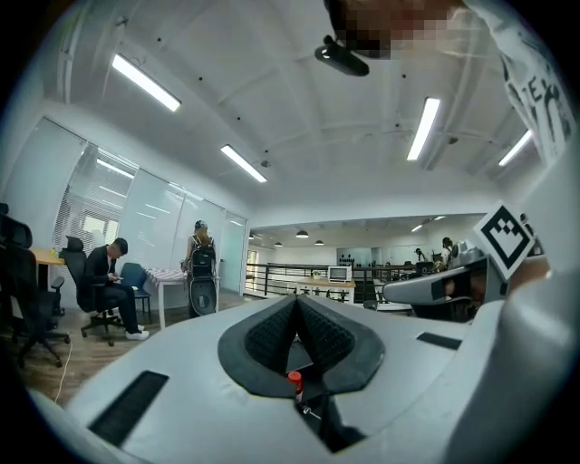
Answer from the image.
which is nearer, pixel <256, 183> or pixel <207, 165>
I'd say pixel <207, 165>.
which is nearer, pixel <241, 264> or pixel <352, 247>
I'd say pixel <241, 264>.
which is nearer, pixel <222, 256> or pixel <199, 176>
I'd say pixel <199, 176>.
